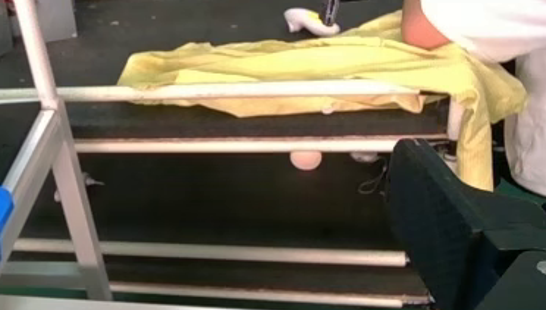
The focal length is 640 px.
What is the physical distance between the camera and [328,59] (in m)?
1.165

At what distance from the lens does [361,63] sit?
3.763 ft

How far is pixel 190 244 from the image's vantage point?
1395 mm

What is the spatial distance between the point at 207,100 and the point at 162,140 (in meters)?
0.108

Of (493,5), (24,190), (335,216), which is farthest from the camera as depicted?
(335,216)

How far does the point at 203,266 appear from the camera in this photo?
4.426 ft

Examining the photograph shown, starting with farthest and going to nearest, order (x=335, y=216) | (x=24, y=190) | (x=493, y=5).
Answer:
1. (x=335, y=216)
2. (x=493, y=5)
3. (x=24, y=190)

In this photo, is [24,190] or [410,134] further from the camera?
[410,134]

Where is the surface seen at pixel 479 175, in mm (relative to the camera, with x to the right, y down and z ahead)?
(324, 31, 1114)

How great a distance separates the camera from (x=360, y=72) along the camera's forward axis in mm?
1132

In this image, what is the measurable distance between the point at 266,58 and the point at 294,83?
110mm

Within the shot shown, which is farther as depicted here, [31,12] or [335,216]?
[335,216]

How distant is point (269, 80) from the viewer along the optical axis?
115.4cm

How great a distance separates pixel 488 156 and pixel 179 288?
621 mm

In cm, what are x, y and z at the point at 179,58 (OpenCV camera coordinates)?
(-18.6, -19.3, 125.7)

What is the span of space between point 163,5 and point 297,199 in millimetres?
594

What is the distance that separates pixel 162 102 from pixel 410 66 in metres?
0.434

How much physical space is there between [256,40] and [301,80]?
297mm

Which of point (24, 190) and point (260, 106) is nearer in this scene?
point (24, 190)

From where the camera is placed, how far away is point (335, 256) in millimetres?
1313

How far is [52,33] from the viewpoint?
1480 mm

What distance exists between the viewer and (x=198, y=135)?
113.8 cm

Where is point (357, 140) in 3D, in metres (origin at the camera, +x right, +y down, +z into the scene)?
(0.137, -0.026, 1.133)
